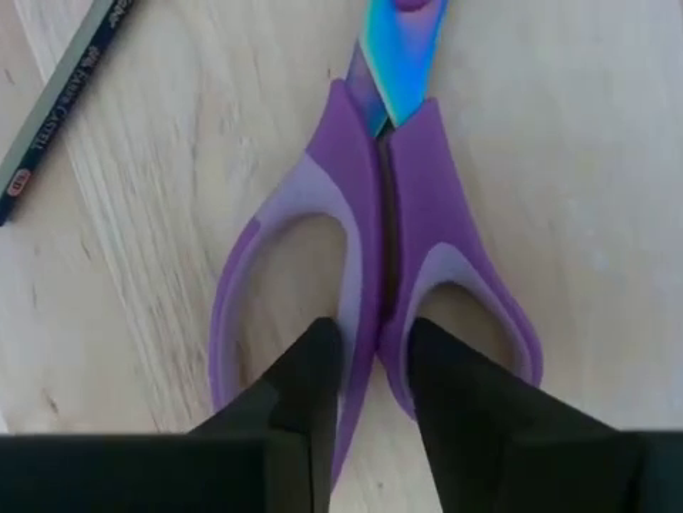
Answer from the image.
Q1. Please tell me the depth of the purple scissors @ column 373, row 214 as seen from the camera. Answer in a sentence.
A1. I'd say 9.0 centimeters.

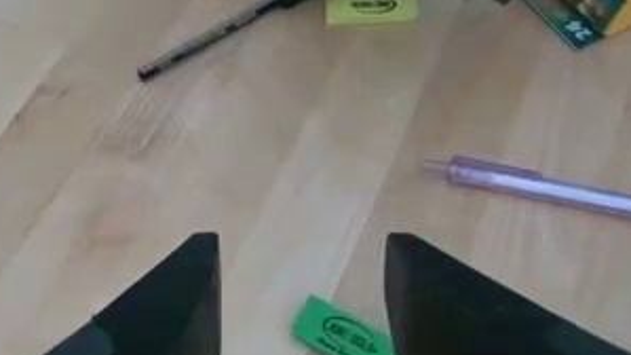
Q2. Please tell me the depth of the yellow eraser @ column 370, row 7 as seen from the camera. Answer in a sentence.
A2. I'd say 38.0 centimeters.

